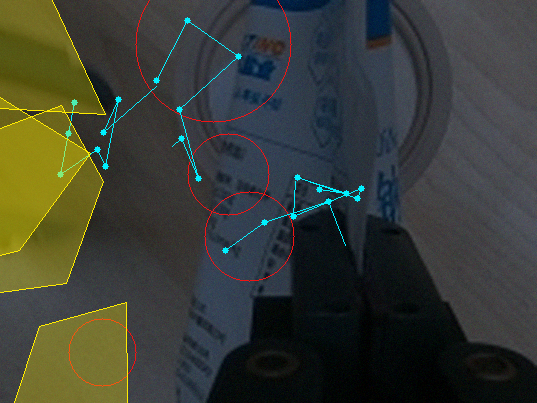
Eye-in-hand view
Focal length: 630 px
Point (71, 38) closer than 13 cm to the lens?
No
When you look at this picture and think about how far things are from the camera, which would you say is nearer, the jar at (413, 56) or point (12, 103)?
The jar at (413, 56)
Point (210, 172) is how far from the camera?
18.0 cm
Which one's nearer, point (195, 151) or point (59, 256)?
Point (195, 151)
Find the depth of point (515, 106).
27.4 cm
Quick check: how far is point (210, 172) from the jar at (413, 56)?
6.7 cm
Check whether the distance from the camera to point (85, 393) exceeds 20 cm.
Yes
